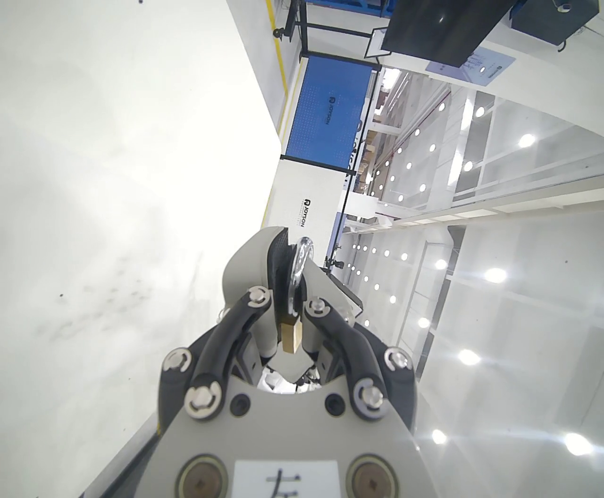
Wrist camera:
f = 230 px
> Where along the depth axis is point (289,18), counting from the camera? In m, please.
1.953 m
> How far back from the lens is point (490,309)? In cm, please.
372.2 cm
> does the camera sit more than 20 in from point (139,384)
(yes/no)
No
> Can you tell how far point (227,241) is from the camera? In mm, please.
464 mm
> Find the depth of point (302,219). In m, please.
3.203 m
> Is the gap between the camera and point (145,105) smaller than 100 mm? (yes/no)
No
